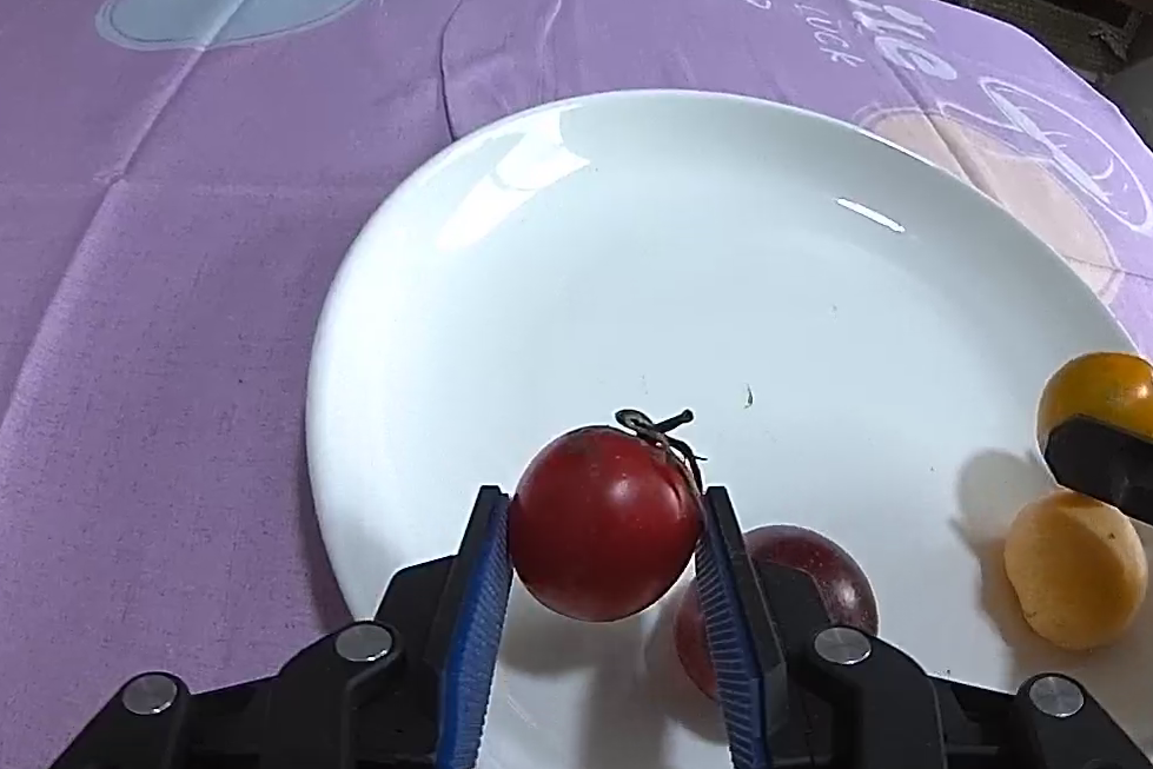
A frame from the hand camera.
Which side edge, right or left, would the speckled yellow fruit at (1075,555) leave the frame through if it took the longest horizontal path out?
left
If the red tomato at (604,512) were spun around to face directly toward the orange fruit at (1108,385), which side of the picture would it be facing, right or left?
right
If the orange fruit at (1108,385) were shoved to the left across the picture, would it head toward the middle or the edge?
the middle
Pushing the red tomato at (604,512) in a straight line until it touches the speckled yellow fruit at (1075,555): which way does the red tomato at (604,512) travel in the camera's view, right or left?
right
